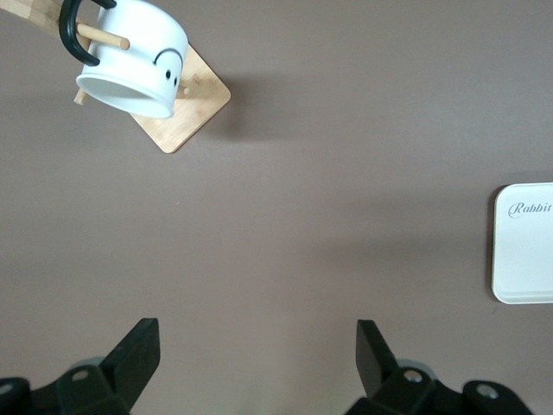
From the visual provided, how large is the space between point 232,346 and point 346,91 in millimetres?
522

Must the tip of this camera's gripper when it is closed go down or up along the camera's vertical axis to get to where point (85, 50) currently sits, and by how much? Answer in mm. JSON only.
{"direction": "up", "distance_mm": 199}

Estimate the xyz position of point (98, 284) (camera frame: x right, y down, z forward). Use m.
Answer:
(-0.351, 0.142, 0.648)

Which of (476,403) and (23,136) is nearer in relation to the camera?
(476,403)

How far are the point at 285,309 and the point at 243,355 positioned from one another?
0.422ft

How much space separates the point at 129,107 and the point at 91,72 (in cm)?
7.0

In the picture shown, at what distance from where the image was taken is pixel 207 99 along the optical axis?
1.921 ft

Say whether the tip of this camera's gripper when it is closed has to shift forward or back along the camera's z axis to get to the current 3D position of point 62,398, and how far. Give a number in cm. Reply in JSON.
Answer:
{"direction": "back", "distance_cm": 6.9}

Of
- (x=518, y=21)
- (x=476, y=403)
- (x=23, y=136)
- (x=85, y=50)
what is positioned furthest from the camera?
(x=23, y=136)

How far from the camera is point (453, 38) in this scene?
0.564 meters

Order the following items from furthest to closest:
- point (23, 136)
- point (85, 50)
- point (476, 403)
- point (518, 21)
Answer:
1. point (23, 136)
2. point (518, 21)
3. point (85, 50)
4. point (476, 403)

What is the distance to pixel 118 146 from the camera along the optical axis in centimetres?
61.1

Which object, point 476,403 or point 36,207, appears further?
point 36,207

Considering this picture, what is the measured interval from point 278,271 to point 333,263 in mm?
103

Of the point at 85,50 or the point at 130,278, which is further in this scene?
the point at 130,278

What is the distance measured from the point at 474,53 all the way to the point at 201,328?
0.701m

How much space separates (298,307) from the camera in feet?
2.093

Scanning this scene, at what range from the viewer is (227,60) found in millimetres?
583

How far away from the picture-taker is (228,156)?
0.606 meters

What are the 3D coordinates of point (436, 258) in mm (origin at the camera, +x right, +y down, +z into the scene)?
(290, 88, 615)

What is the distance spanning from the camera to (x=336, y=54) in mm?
575

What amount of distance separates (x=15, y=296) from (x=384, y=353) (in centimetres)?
78.5

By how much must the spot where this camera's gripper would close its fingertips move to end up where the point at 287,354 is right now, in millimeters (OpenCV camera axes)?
(26, 216, 487)

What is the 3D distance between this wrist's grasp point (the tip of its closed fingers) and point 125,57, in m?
0.267

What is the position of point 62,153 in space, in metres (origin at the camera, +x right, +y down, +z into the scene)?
(-0.403, -0.107, 0.617)

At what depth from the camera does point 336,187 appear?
605 millimetres

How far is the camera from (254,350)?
2.144 ft
